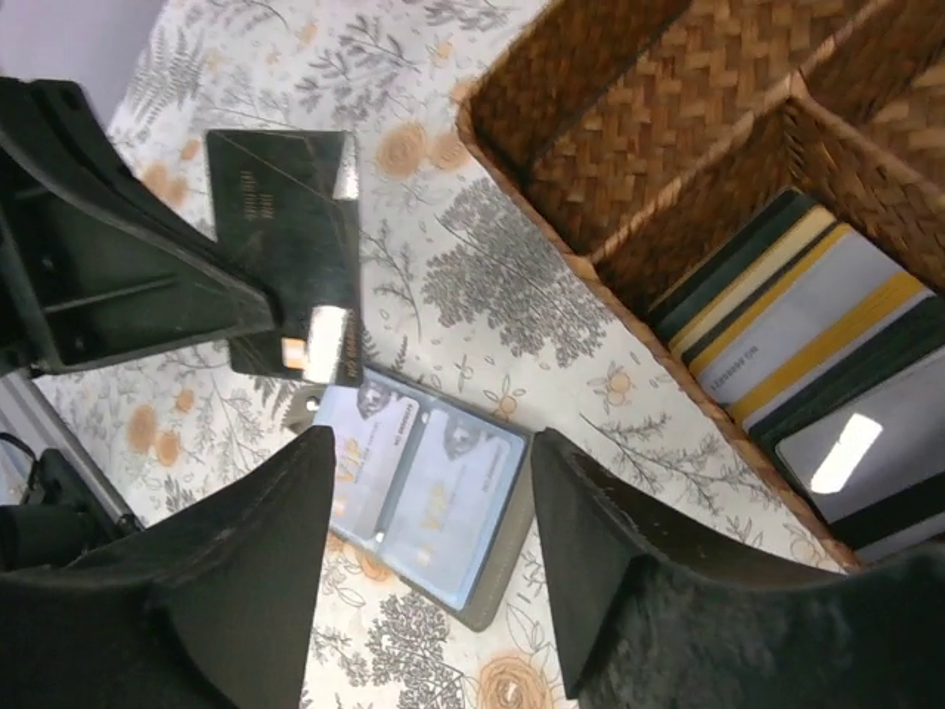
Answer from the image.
Q1. What would the white credit card near (462, 471) measure tip to tip? I need it in cm. A rough figure will do. Spell it out.
A1. Nine centimetres.

Q2. Estimate the camera's range to the white credit card near (462, 471). I need it in cm. A rough figure will do. Spell it out.
A2. Thirty-four centimetres.

